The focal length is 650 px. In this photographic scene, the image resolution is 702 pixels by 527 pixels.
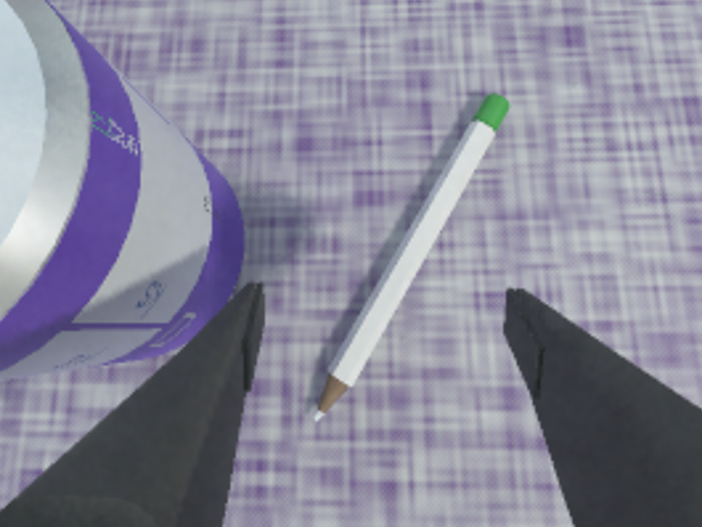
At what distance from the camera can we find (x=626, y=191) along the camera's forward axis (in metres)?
0.201

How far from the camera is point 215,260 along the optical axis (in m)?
0.166

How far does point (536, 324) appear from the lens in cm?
11.9

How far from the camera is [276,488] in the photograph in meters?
0.198

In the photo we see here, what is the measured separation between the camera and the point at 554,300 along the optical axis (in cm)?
19.9

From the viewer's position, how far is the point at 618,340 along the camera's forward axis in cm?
19.8

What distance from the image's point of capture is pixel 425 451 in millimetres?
198
